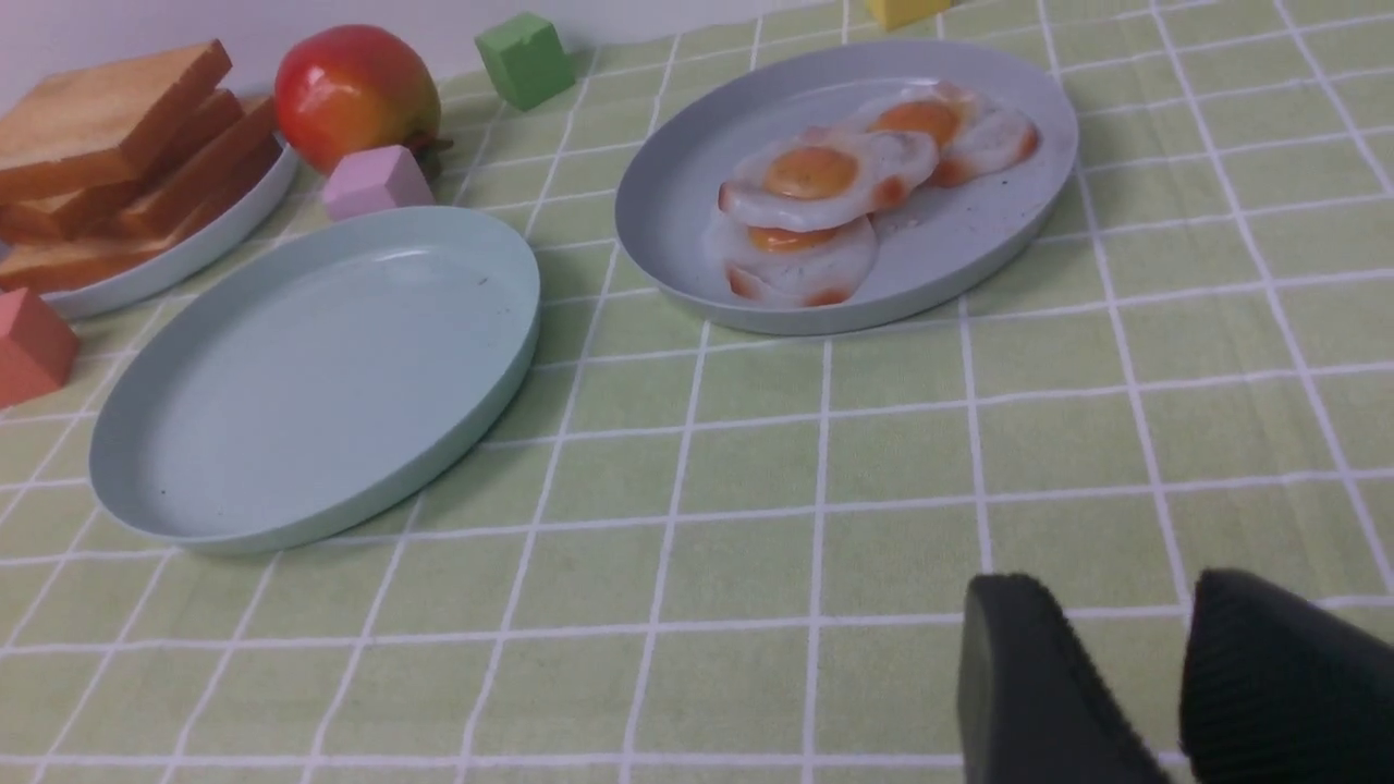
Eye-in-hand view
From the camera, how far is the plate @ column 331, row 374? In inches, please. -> 16.4 in, roughly.
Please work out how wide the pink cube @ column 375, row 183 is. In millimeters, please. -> Maybe 45 mm.
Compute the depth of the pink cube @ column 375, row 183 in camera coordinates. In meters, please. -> Approximately 0.452 m.
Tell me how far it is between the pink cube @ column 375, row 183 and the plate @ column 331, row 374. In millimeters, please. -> It comes to 96 mm.
